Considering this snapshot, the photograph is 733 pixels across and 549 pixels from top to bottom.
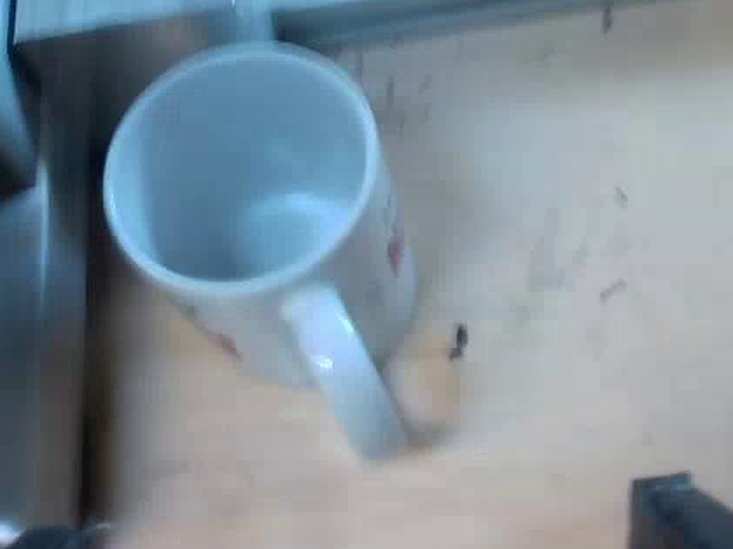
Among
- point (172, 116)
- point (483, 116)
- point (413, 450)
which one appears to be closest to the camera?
point (172, 116)

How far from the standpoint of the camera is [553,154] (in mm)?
404

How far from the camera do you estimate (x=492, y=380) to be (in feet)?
1.214

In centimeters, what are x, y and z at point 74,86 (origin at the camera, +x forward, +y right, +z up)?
(38.1, -10.3, 6.6)

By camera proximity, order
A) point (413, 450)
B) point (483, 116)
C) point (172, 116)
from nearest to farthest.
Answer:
1. point (172, 116)
2. point (413, 450)
3. point (483, 116)

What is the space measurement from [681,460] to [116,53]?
232 mm

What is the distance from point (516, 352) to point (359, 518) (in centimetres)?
8.0

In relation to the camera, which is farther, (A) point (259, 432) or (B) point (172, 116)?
(A) point (259, 432)

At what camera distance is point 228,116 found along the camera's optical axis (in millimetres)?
345

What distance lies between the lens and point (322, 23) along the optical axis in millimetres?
428

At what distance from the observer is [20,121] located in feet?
1.183

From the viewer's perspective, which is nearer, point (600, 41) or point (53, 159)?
point (53, 159)

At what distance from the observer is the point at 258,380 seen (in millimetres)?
384

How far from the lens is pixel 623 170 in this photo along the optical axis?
396 mm

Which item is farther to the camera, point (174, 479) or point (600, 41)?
point (600, 41)

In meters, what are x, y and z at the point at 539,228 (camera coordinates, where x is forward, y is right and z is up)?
(0.392, 0.063, 0.017)

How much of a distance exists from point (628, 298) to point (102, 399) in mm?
193

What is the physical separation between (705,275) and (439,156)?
0.106 meters

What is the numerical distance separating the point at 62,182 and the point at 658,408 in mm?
220

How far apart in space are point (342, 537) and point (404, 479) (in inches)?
1.14

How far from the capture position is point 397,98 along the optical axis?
1.396 ft

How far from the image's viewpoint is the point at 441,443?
1.192ft

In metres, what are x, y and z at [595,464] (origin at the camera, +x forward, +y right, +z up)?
(0.352, 0.076, -0.063)
